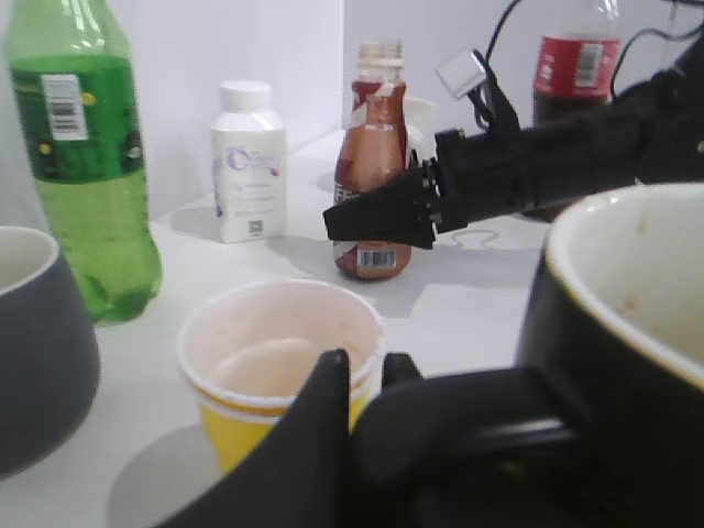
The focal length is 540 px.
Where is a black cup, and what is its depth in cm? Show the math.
Pixel: (50, 363)
Edges: (50, 237), (50, 452)
Size in the image = 452 − 237 = 215 px
True size ≈ 9.6 cm
Distance from the camera = focal length × true size / size in the image = 540 × 9.6 / 215 = 24.1 cm
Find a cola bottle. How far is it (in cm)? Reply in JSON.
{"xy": [578, 59], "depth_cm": 44.1}
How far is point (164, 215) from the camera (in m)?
0.496
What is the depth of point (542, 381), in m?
0.068
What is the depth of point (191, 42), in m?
0.486
